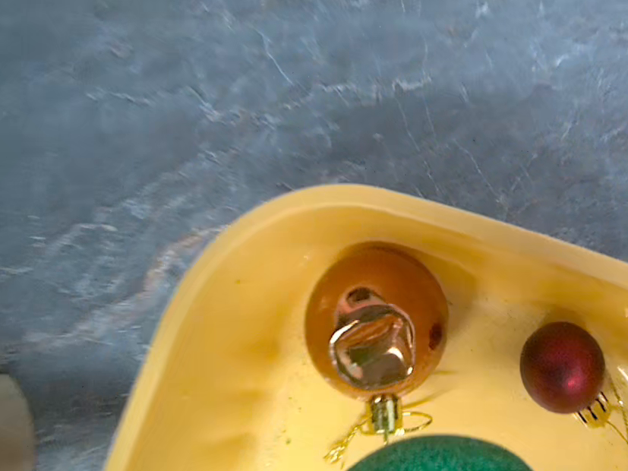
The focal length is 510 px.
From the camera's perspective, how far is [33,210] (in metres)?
0.262

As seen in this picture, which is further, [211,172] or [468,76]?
[211,172]

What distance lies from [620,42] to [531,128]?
50mm

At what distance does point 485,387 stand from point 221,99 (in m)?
0.160

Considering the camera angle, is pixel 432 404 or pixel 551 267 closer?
pixel 551 267

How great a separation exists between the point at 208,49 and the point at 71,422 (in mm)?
155

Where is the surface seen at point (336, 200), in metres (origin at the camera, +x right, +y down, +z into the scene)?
(0.007, -0.009, 0.143)

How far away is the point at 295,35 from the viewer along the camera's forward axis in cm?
23.5

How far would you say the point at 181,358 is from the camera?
15.5 cm

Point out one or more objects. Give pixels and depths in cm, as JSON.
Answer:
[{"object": "small red ornament", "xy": [563, 368], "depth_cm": 14.6}, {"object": "amber-orange ornament", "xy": [375, 322], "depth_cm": 15.2}, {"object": "yellow tray", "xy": [219, 346], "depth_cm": 16.8}]

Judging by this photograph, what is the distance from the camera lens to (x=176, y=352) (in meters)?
0.153

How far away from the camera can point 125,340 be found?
23.3 cm

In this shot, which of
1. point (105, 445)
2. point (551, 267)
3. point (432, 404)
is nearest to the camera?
point (551, 267)

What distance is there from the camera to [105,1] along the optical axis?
0.272 m

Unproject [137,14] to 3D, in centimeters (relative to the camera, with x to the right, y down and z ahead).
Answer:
(-7.6, -9.5, 26.5)

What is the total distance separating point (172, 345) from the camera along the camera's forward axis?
15.1 centimetres

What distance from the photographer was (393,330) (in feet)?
0.497

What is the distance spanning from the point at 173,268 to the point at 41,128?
3.64 inches
